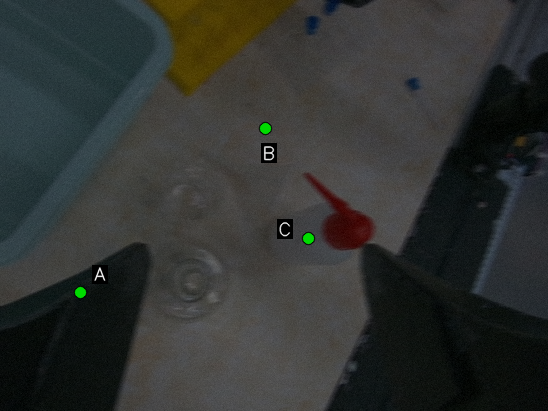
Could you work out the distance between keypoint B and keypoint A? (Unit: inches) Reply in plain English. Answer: The direct distance between keypoint B and keypoint A works out to 14.8 in.
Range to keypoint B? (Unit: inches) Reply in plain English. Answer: The estimated depth of keypoint B from the camera is 17.6 in.
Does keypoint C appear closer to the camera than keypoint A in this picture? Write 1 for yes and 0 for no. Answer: 0
